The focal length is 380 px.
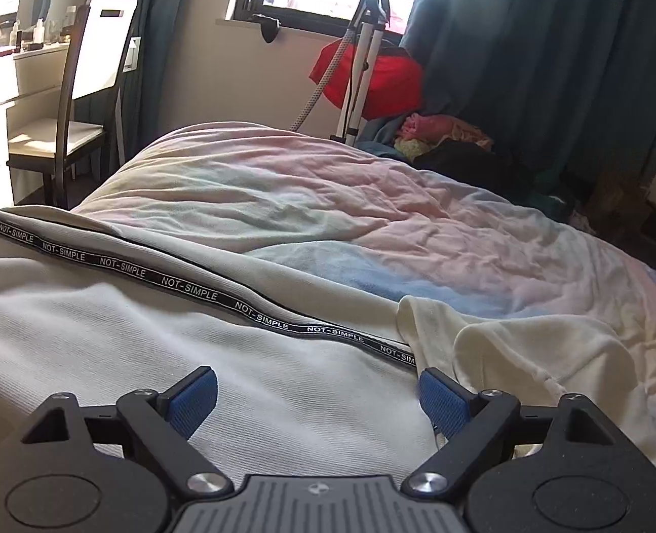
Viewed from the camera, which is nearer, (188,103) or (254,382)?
(254,382)

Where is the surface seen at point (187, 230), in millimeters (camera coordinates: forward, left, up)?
(365, 142, 38)

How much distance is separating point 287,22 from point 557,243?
4.906ft

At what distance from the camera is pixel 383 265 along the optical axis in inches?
16.75

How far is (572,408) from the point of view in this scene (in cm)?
8.2

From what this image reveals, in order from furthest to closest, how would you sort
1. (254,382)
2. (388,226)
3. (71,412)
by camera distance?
(388,226)
(254,382)
(71,412)

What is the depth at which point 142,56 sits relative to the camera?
1.432 meters

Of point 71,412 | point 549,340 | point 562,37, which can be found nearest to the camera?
point 71,412

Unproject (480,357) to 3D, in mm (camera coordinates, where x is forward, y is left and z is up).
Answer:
(250, -110, -64)

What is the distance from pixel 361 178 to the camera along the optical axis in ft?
1.918

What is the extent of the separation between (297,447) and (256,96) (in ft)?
5.605

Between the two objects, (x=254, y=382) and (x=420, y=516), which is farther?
(x=254, y=382)

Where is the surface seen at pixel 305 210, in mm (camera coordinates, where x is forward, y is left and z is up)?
(459, 27, 68)

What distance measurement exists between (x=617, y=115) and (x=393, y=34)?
1.229 m

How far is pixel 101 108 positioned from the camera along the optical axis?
1471mm

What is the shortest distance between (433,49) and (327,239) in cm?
136.4

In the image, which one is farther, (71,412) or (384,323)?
(384,323)

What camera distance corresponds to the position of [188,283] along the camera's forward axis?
0.828 ft

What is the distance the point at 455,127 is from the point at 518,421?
1.517 m

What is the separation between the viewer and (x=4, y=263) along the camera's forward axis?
0.650 feet

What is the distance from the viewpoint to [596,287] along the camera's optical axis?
1.791 ft

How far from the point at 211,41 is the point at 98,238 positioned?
1657 mm

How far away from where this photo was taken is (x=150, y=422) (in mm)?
79
